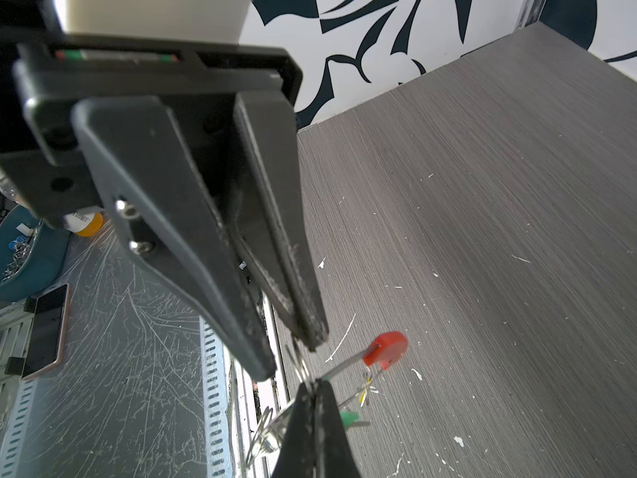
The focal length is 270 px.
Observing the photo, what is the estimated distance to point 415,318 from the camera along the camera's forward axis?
383mm

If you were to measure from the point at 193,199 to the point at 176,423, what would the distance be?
445mm

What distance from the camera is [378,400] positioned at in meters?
0.348

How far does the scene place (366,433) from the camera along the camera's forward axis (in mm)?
335

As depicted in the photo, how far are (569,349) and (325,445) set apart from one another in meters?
0.407

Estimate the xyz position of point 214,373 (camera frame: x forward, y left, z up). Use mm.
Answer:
(410, 161, -194)

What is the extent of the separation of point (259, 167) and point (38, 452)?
643mm

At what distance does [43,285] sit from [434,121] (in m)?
0.882

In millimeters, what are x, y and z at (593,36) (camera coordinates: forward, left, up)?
(538, -537, 369)

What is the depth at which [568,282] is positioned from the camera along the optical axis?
36.0 cm

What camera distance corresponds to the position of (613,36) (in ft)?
1.667

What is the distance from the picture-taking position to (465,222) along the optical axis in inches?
16.94

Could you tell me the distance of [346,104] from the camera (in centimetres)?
68.5

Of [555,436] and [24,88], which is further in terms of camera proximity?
[555,436]

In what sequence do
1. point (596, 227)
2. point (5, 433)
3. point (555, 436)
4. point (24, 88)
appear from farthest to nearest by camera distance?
1. point (5, 433)
2. point (596, 227)
3. point (555, 436)
4. point (24, 88)

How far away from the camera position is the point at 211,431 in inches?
14.70

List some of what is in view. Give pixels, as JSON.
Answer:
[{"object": "keyring", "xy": [264, 426]}]
